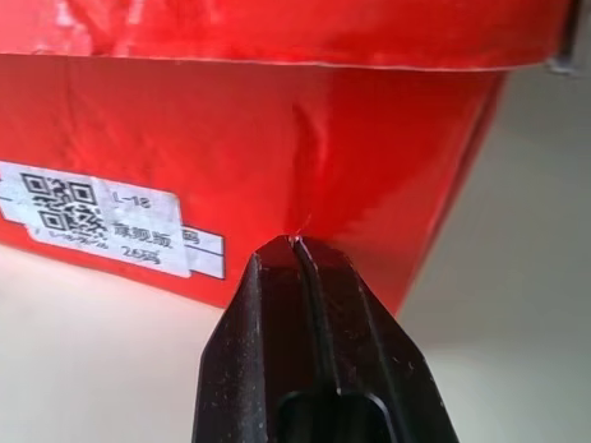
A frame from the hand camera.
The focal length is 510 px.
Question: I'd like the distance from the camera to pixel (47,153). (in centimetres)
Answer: 10.6

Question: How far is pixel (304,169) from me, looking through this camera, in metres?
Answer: 0.088

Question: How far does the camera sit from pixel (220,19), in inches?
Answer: 2.7

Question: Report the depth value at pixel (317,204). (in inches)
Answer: 3.6

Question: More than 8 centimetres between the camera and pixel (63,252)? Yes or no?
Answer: Yes

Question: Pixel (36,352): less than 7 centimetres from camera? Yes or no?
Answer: No

